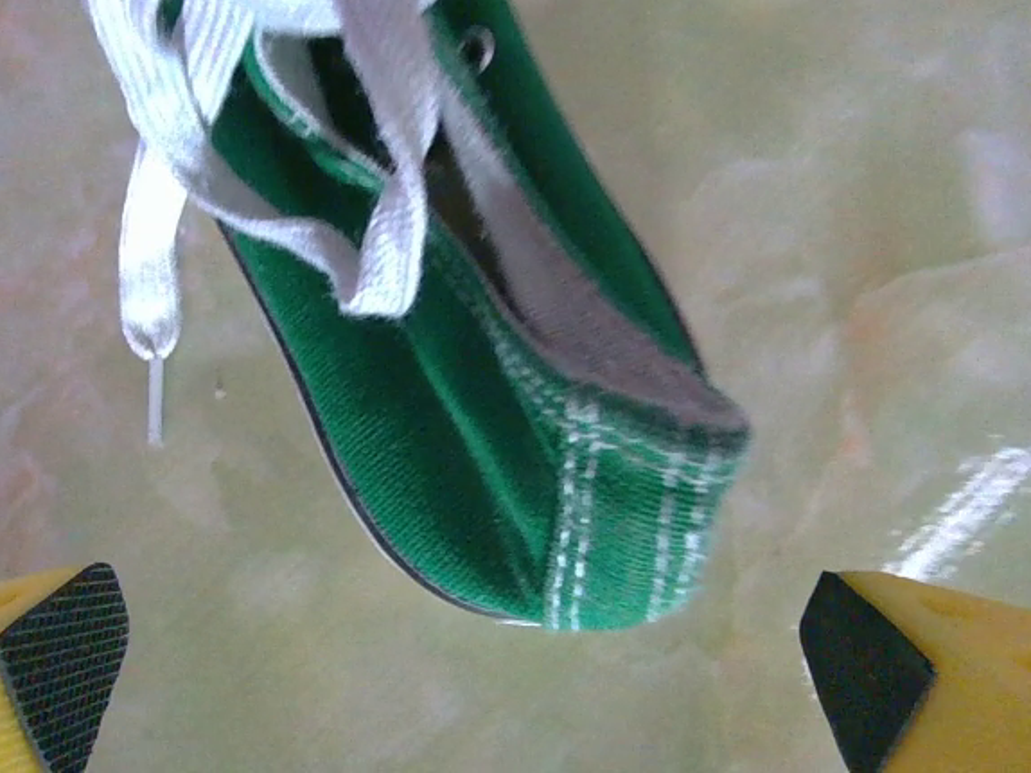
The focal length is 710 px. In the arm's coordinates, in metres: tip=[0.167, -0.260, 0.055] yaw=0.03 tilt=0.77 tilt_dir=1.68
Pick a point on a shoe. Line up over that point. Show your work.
Shoe: pixel (475, 432)
Spot straight below the gripper: (467, 560)
Offset right in the picture ≈ 0.002 m
Offset up in the picture ≈ 0.018 m
Picture right, in the arm's axes = (cos(yaw), sin(yaw)) = (cos(0.03), sin(0.03)) = (1.000, 0.030)
Picture up, in the arm's axes = (-sin(yaw), cos(yaw)) = (-0.030, 1.000)
Move = offset right * picture right + offset up * picture up = 0.002 * (1.000, 0.030) + 0.018 * (-0.030, 1.000) = (0.001, 0.018) m
New position = tip + move = (0.167, -0.260) + (0.001, 0.018) = (0.168, -0.242) m
Length of the move = sqrt(0.001^2 + 0.018^2) = 0.018 m
Lined up before moving (within 0.02 m)? 0.018 < 0.02, so yes
